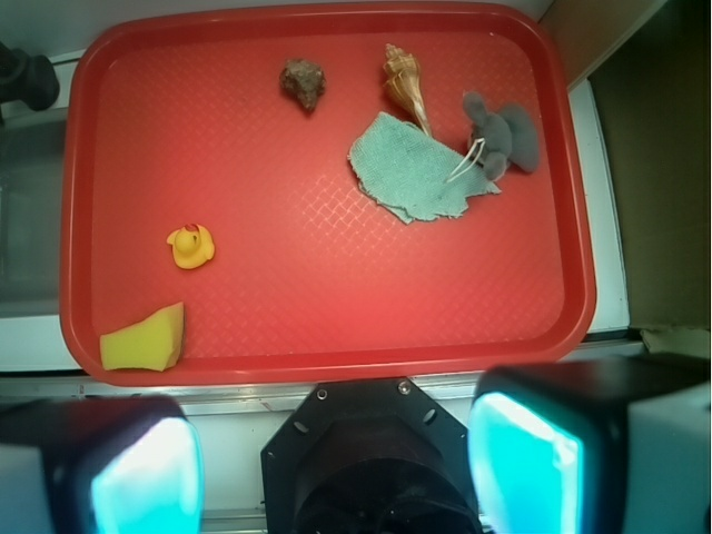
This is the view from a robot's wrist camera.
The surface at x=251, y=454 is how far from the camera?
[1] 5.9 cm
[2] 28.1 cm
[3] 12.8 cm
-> 2
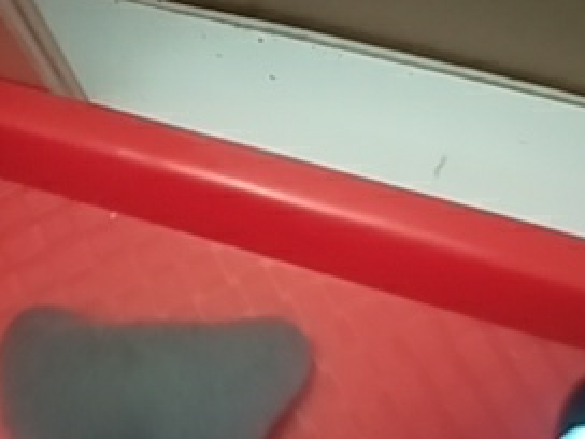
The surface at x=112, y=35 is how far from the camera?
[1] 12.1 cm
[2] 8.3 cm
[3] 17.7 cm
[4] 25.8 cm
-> 3
